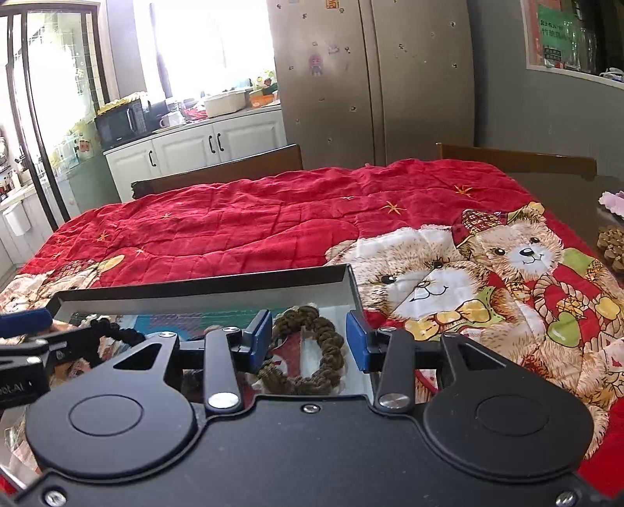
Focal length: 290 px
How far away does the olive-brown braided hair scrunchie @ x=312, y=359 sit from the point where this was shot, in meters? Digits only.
0.188
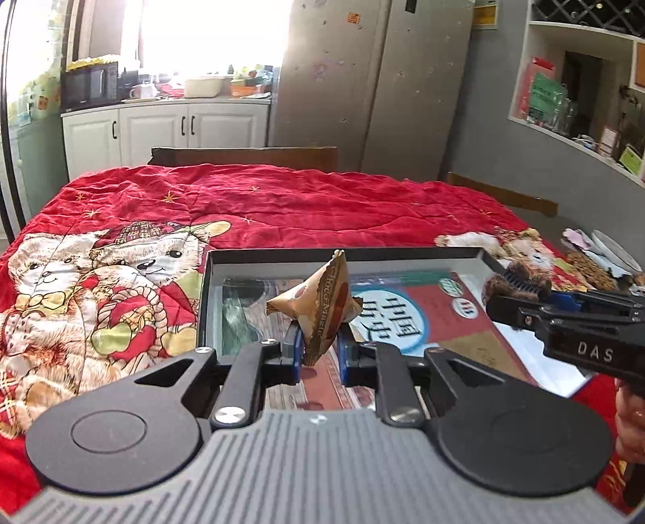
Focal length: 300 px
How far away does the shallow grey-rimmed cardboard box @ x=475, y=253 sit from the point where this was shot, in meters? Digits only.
0.344
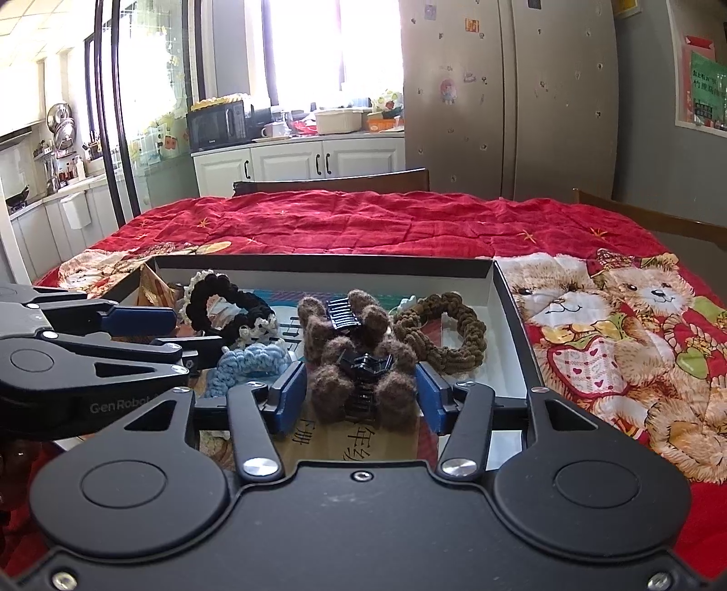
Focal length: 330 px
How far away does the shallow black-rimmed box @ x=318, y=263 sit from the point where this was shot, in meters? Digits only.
0.274
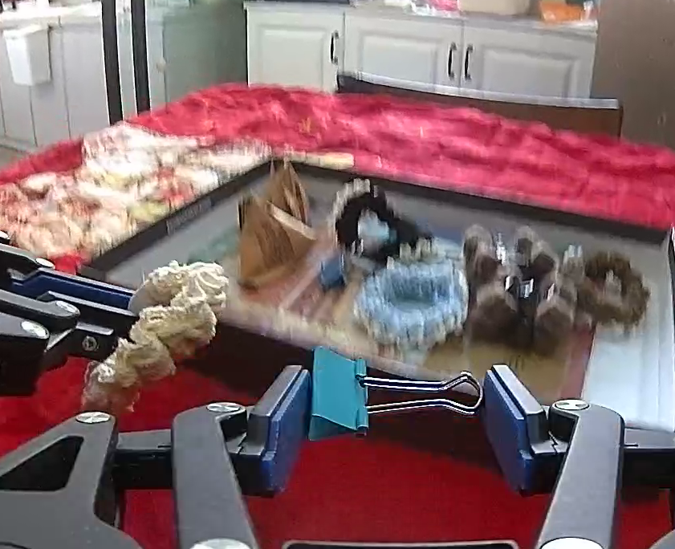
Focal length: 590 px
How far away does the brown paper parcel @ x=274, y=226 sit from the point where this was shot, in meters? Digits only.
0.372
